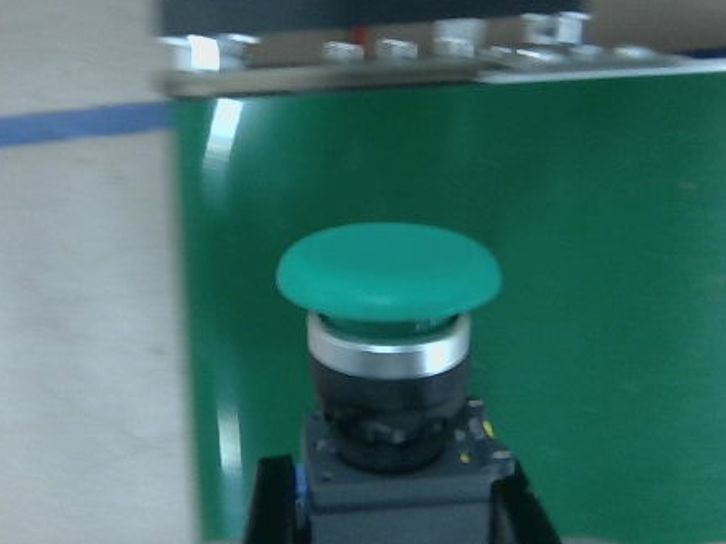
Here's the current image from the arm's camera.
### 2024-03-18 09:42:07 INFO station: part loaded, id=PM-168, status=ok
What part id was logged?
The logged part id is PM-168.

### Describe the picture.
A green mushroom-shaped push-button with a silver collar and black body is seen close up in front of a blurry green panel, with a pale surface and a blue stripe to the left.

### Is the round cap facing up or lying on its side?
Facing up

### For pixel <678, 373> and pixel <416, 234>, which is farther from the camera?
Pixel <678, 373>

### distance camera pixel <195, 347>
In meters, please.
0.204 metres

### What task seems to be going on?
Handling a push-button

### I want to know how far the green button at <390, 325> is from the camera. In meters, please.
0.139 metres

